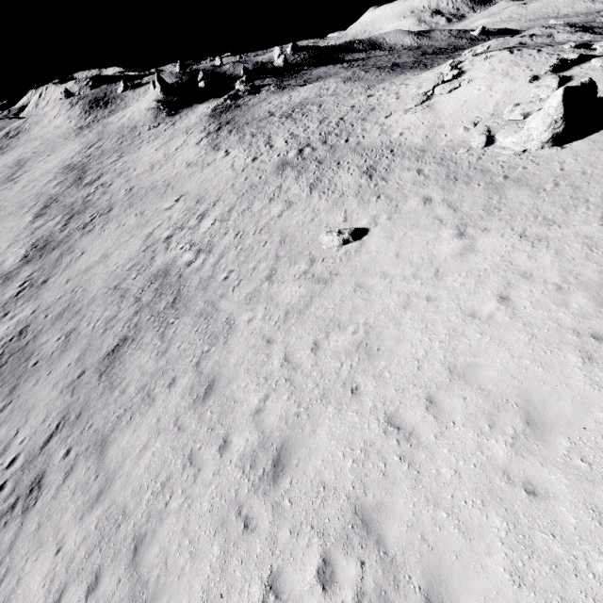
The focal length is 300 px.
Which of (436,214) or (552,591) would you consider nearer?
(552,591)

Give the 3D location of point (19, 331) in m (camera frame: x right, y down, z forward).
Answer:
(-16.47, 1.73, 17.59)

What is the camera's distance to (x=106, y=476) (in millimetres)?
9695

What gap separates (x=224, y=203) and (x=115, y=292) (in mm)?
9722

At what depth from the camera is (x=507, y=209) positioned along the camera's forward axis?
474 inches

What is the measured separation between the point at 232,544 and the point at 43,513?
6.94 metres

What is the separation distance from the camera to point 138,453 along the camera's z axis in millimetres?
9914

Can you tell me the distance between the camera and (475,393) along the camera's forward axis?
7328 millimetres

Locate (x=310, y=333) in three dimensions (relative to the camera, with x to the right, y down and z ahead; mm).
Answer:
(328, 1158, 11062)

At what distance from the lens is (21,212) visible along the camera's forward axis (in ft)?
108

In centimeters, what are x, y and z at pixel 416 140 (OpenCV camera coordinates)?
(738, -1026, 1927)

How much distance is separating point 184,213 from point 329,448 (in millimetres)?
21372

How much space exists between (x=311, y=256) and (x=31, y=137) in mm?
86406

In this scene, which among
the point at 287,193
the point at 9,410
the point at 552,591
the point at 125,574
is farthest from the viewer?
the point at 287,193

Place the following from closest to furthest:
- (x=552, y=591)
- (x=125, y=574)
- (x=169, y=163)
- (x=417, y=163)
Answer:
1. (x=552, y=591)
2. (x=125, y=574)
3. (x=417, y=163)
4. (x=169, y=163)

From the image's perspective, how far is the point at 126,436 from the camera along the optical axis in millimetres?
10672

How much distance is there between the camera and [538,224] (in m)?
10.8

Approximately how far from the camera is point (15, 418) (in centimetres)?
1282

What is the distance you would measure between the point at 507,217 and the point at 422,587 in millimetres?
12033

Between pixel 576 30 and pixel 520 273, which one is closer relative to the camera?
pixel 520 273

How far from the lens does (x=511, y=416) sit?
6.65m

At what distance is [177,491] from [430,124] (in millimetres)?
23385

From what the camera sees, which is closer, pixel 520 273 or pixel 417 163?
pixel 520 273
